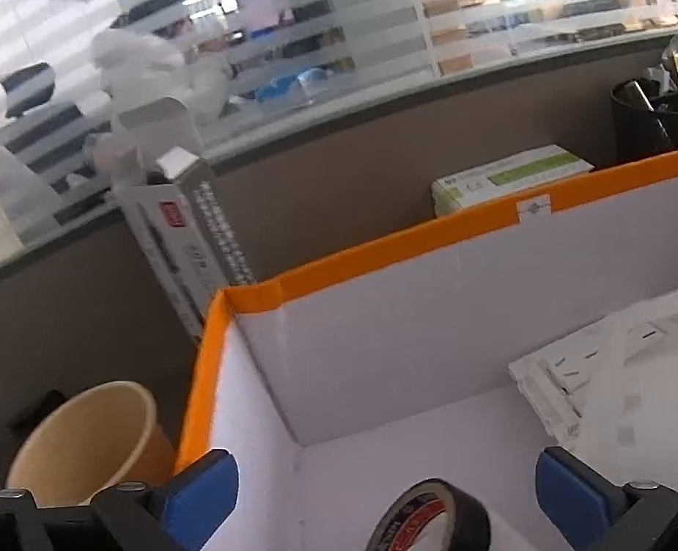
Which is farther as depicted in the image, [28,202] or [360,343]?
[28,202]

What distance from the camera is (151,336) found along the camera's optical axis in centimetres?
37.4

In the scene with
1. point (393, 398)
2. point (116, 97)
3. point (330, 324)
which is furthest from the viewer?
point (116, 97)

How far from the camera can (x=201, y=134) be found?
1.092 ft

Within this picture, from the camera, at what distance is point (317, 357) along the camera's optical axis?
0.248 metres

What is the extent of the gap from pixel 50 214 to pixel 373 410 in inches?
10.00

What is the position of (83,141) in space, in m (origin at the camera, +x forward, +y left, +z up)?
(0.322, 0.167, 0.089)

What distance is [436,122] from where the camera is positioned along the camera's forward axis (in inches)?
13.38

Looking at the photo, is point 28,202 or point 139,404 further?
point 28,202

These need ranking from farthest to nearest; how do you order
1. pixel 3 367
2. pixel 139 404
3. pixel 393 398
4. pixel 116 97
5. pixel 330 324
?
1. pixel 3 367
2. pixel 116 97
3. pixel 393 398
4. pixel 330 324
5. pixel 139 404

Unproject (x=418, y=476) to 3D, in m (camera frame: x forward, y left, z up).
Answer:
(0.239, -0.036, -0.093)

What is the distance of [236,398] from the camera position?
0.688 ft

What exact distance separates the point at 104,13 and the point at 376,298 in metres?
0.243

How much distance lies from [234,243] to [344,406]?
0.106 m

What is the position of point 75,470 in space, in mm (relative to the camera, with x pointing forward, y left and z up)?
(219, 123, -86)

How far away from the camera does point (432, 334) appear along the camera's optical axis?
24.6cm

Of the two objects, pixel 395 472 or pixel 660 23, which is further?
pixel 660 23

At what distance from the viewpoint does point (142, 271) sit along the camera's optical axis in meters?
0.353

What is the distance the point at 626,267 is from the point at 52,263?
353mm

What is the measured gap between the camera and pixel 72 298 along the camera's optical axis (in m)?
0.355

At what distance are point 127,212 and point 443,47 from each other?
0.221 meters

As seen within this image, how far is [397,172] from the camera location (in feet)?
1.151

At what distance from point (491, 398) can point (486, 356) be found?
0.025m
